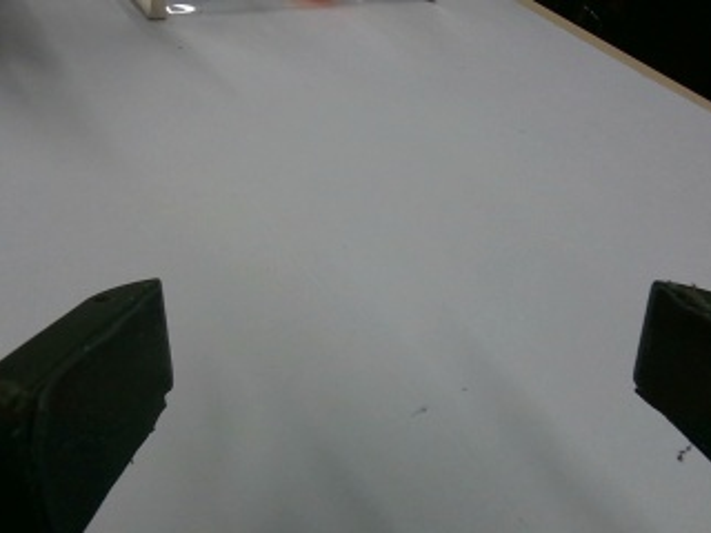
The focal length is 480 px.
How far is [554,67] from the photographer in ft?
1.248

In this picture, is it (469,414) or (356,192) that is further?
(356,192)

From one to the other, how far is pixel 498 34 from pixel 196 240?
33.9 cm

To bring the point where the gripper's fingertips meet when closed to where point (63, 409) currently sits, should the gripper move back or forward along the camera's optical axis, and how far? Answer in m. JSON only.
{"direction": "back", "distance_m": 0.054}

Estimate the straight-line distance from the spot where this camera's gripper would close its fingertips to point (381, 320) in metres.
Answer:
0.070

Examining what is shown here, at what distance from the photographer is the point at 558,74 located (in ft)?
1.225

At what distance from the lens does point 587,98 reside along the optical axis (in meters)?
0.354

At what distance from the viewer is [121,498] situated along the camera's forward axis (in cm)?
12.6

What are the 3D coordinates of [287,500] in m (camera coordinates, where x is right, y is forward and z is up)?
(-0.019, 0.134, -0.065)

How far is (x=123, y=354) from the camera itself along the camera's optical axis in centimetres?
7.1

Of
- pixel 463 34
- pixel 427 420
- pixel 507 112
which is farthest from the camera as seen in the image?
pixel 463 34

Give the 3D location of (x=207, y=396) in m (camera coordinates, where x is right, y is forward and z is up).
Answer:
(-0.045, 0.149, -0.040)

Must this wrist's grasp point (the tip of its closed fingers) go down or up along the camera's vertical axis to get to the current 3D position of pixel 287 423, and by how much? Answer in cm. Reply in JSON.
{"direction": "down", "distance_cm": 4.2}

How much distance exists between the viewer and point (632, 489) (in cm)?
15.5

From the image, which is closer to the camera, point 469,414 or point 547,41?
point 469,414

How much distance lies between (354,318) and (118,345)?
11.5 cm

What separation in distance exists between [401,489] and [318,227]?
109 mm

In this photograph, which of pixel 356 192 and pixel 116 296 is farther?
pixel 356 192

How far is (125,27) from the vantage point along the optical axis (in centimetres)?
28.7

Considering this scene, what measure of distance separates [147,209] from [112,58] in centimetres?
12.3

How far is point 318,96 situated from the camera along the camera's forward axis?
27.9 centimetres

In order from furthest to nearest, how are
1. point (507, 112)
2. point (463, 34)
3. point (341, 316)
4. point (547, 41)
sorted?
point (547, 41) → point (463, 34) → point (507, 112) → point (341, 316)

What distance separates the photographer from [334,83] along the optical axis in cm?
29.4

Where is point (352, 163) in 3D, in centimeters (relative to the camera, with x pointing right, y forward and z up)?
(-0.2, 24.3, 5.2)

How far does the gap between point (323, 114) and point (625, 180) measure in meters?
0.183

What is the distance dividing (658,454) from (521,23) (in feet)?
1.299

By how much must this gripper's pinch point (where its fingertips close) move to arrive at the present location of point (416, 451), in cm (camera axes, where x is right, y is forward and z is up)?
(0.9, 3.8, -5.1)
